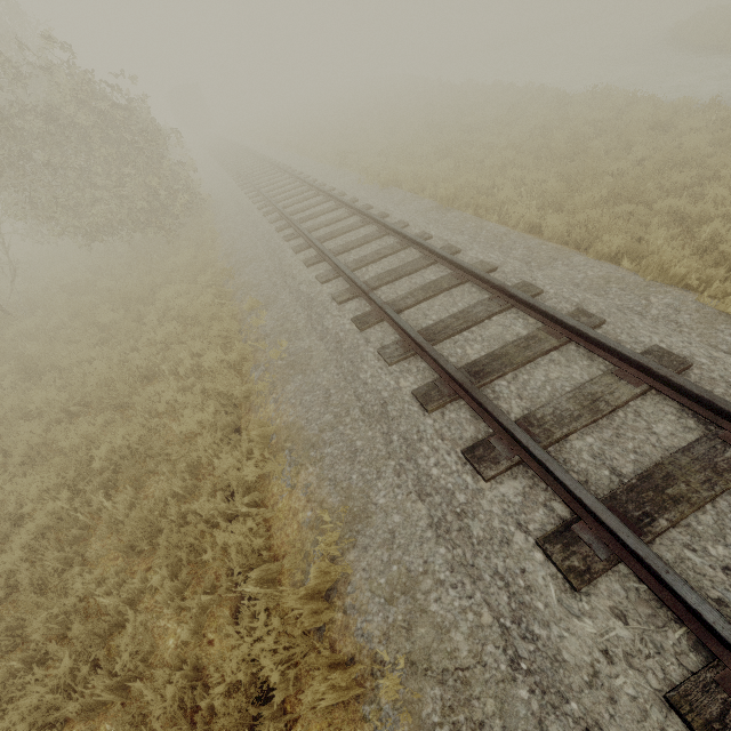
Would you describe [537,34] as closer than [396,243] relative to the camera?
No

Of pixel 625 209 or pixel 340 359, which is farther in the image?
pixel 625 209

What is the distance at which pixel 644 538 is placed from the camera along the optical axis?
104 inches

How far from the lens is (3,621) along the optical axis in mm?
3861

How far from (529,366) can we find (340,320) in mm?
2943

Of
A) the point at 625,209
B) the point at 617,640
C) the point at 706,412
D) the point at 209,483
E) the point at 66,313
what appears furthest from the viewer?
the point at 66,313

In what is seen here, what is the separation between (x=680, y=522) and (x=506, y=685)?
173 centimetres

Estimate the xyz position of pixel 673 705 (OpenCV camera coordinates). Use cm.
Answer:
(172, 189, 204)

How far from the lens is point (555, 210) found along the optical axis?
27.0 feet

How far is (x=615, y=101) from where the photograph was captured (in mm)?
12445

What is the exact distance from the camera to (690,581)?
2.46m

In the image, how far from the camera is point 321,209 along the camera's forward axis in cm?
1049

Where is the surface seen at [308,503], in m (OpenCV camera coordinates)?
(-0.60, 1.46, 3.88)

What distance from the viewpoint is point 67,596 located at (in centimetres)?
391

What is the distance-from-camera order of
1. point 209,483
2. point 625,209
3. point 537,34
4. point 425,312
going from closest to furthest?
point 209,483
point 425,312
point 625,209
point 537,34

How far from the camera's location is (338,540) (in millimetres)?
3436

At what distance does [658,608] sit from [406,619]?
1697 mm

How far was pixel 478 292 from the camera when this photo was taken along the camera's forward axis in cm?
561

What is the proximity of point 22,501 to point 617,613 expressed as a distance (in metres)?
7.01

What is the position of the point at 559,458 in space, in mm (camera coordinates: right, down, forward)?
(1758, 845, 3318)

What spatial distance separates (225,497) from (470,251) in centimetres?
563

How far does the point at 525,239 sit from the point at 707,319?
10.7 feet
